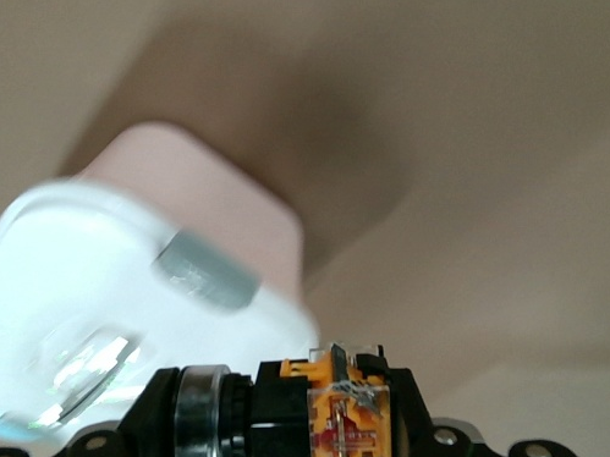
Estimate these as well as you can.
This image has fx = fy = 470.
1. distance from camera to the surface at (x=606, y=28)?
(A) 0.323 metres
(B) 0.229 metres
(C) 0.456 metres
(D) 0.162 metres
A
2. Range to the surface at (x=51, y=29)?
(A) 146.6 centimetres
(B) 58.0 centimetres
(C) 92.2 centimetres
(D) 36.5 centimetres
D
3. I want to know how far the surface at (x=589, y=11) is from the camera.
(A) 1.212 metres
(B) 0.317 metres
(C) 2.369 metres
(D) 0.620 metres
B
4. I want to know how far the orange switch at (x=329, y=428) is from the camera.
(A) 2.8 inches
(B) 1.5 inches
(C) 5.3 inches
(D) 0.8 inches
C
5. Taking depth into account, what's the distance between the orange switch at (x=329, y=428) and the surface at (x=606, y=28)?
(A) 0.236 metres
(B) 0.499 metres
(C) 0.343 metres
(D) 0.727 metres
C
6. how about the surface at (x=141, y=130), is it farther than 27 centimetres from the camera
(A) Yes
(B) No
A
